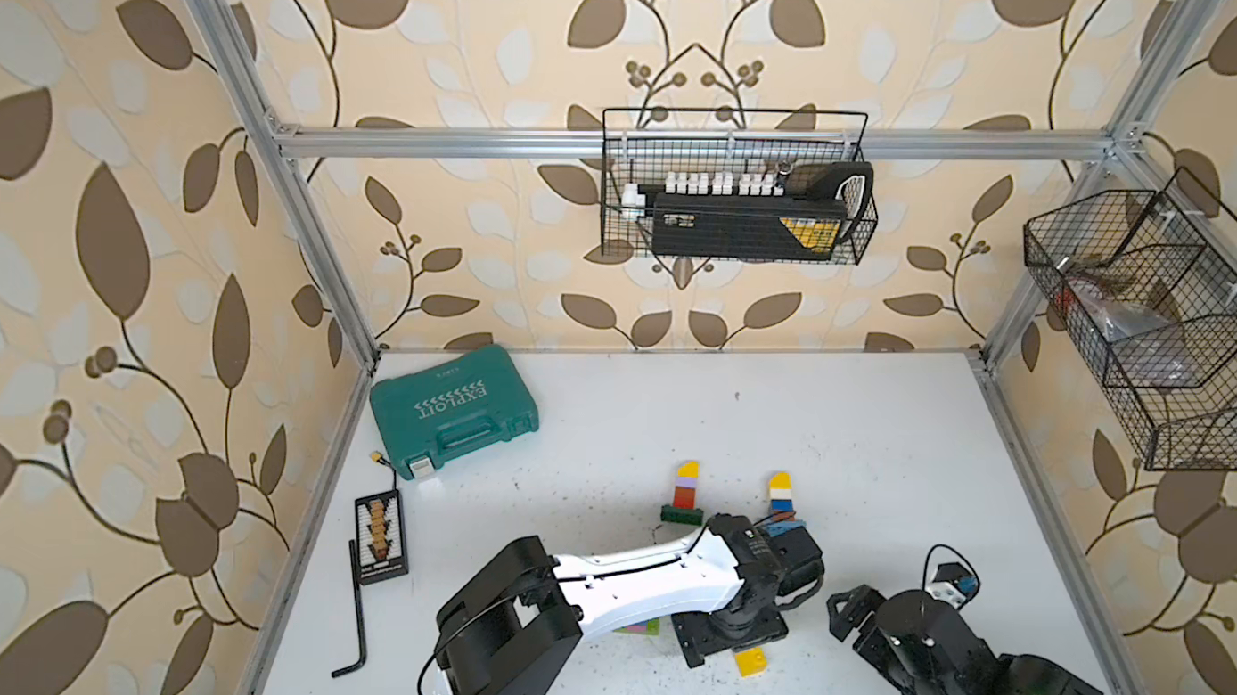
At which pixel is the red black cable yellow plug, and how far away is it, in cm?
(375, 455), 107.7 cm
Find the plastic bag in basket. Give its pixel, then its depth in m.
(1117, 318), 0.742 m
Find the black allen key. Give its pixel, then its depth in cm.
(353, 548), 95.9 cm
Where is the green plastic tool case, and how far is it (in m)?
(427, 416), 1.071 m
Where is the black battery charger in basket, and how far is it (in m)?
(811, 211), 0.828 m
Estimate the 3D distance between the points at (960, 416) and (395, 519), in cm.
94.9
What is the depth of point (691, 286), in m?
1.148
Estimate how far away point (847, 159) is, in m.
0.927
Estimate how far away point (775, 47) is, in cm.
84.8
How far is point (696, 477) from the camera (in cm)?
106.6
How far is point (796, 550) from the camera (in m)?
0.678
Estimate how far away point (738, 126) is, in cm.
92.6
